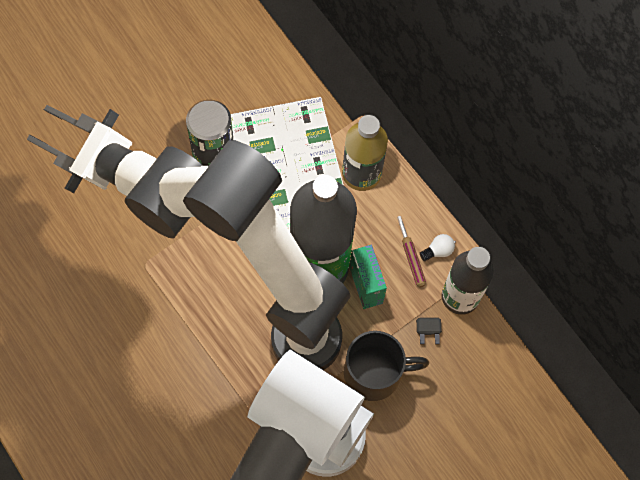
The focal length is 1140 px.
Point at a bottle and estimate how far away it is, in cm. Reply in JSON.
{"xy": [324, 224], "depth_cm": 146.0}
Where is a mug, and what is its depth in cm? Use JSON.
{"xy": [377, 365], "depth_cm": 165.8}
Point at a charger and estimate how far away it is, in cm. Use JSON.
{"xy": [429, 328], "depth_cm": 167.2}
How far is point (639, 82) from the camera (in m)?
1.687
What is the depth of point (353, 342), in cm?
159.2
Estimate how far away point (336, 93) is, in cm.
263.7
